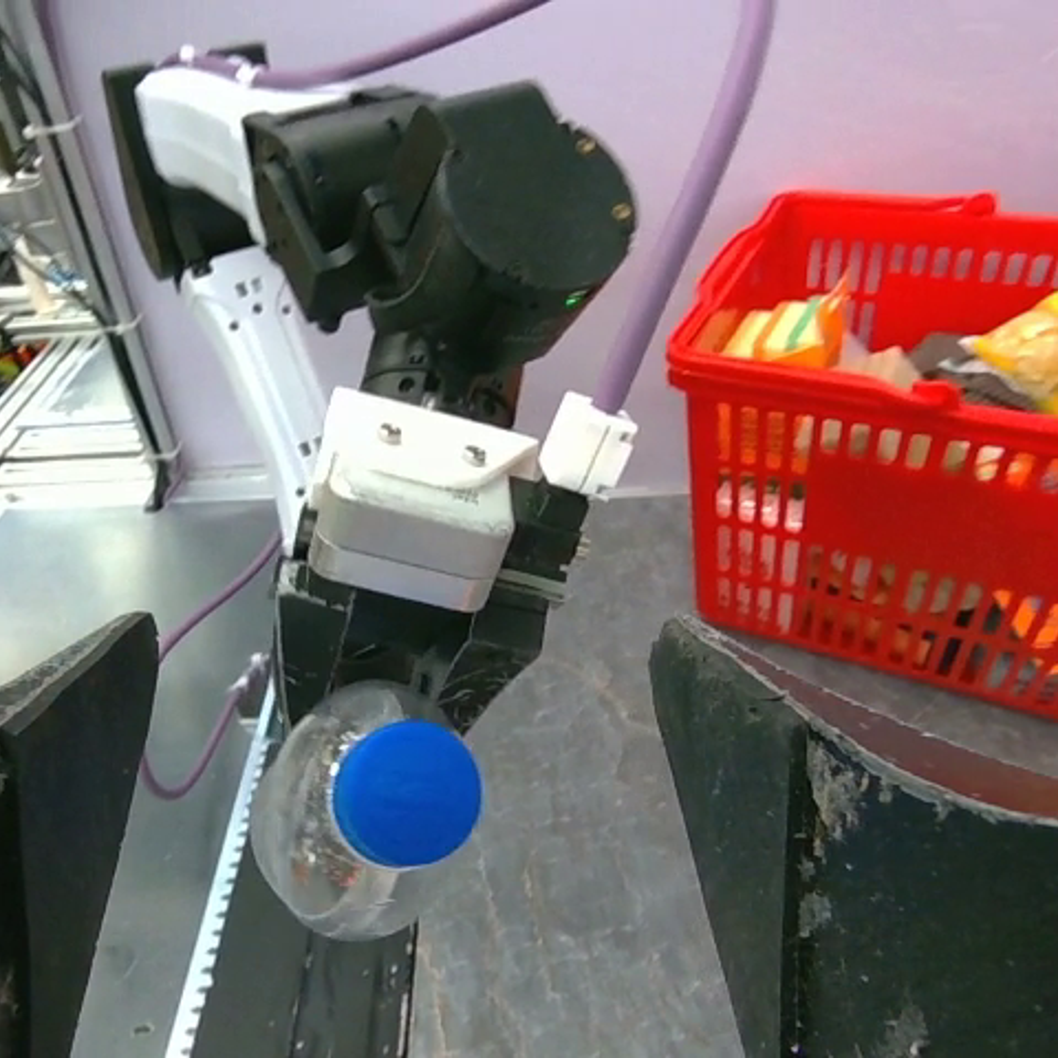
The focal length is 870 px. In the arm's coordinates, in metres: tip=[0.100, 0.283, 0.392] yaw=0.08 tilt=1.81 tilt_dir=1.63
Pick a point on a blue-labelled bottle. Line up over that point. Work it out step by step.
Blue-labelled bottle: at (366, 803)
Going straight down, the gripper lands at: (425, 794)
Gap right in the picture ≈ -0.012 m
Gap up in the picture ≈ -0.001 m
Picture right, in the arm's axes = (cos(yaw), sin(yaw)) = (cos(0.08), sin(0.08)) = (0.997, 0.080)
Picture up, in the arm's axes = (-sin(yaw), cos(yaw)) = (-0.080, 0.997)
Move = gap right × picture right + gap up × picture up = -0.012 × (0.997, 0.080) + (-0.001) × (-0.080, 0.997) = (-0.012, -0.002) m
Target = tip + move = (0.100, 0.283) + (-0.012, -0.002) = (0.088, 0.281) m
Length of the move = √((-0.012)² + (-0.002)²) = 0.012 m
Lined up to begin with (within 0.02 m)? 0.012 < 0.02, so yes
